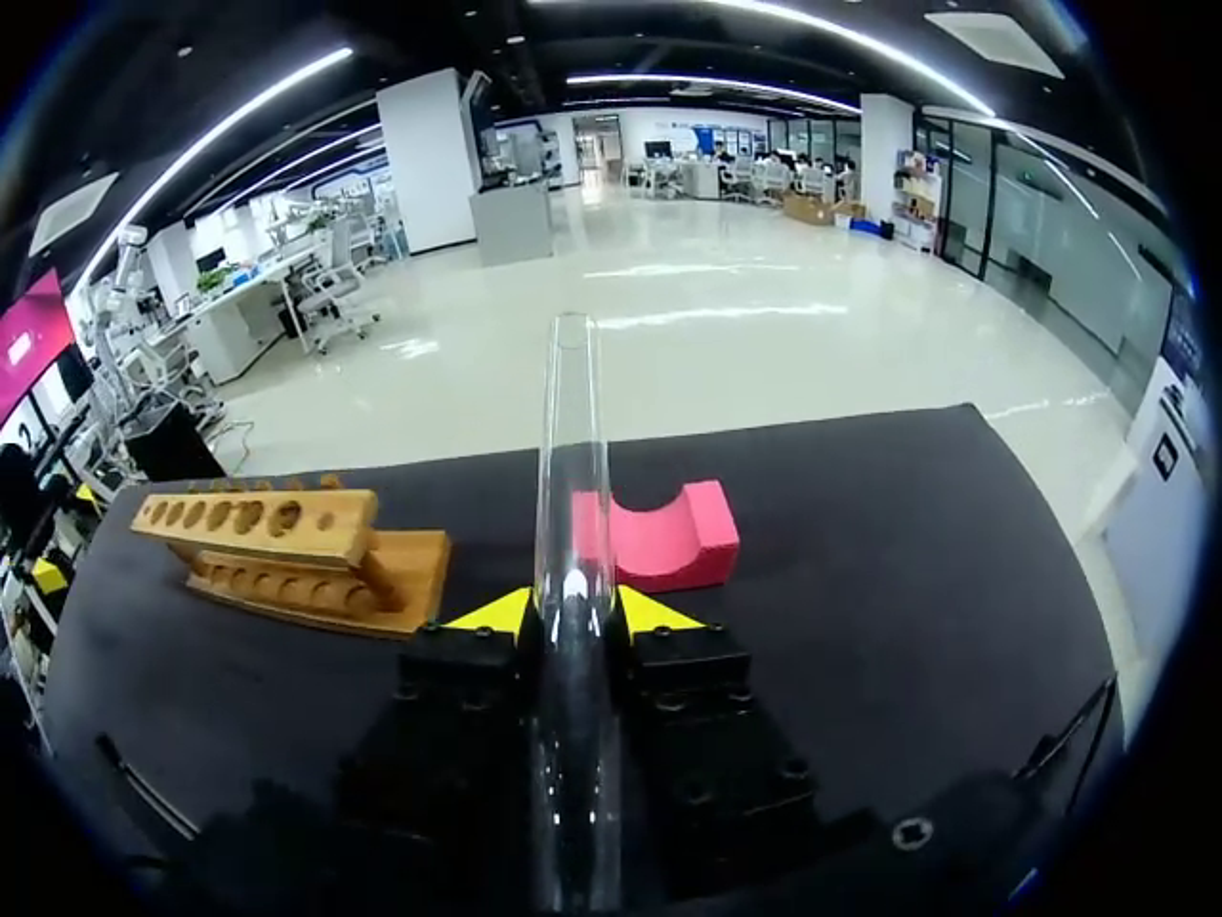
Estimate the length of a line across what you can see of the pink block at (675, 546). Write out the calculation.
Physical size ≈ 4.5 cm
Edges: (667, 504), (684, 589)
Size in the image = √((684 − 667)² + (589 − 504)²) = 87 px
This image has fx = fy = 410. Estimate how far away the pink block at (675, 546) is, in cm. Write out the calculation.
Depth = focal length × physical size / size in the image = 410 × 4.5 / 87 = 21.2 cm
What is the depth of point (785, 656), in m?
0.161
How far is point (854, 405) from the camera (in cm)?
160.1
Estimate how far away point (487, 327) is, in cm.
243.8
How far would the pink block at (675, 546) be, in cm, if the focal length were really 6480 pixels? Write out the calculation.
Depth = focal length × physical size / size in the image = 6480 × 4.5 / 87 = 335.2 cm
